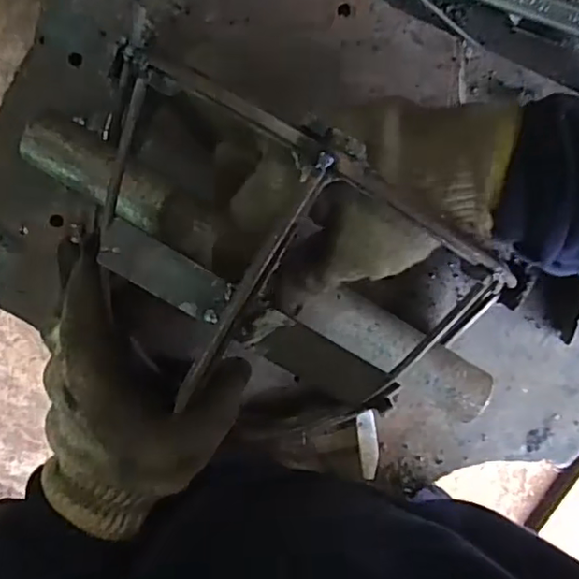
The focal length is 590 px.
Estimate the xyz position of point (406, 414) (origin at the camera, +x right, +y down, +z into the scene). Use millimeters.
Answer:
(78, 82, 385)

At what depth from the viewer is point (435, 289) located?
0.366 metres

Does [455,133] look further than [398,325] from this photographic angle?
No

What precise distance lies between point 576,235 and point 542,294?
0.122 m

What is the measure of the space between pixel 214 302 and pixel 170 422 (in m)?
0.080

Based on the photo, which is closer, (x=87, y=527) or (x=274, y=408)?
(x=87, y=527)

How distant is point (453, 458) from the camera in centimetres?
38.7

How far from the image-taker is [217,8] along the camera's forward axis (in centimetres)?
34.3

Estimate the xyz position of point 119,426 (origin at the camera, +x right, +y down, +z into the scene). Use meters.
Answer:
(-0.087, 0.070, 0.309)

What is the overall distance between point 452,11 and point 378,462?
29.3 centimetres

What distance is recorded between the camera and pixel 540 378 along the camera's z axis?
373 mm

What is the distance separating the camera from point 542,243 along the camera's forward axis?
10.18 inches

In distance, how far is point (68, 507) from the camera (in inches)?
12.96

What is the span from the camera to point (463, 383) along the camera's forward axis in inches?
12.98

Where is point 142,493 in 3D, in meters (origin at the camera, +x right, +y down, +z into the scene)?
(-0.080, 0.112, 0.332)

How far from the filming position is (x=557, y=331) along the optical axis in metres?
0.365

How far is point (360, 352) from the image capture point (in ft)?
1.066

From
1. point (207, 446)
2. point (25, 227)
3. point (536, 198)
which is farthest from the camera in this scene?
point (25, 227)

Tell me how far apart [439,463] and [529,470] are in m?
1.053

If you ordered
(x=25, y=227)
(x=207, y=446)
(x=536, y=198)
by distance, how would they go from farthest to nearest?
(x=25, y=227), (x=207, y=446), (x=536, y=198)

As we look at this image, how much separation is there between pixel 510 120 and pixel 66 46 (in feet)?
0.854

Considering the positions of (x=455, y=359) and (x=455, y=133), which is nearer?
(x=455, y=133)
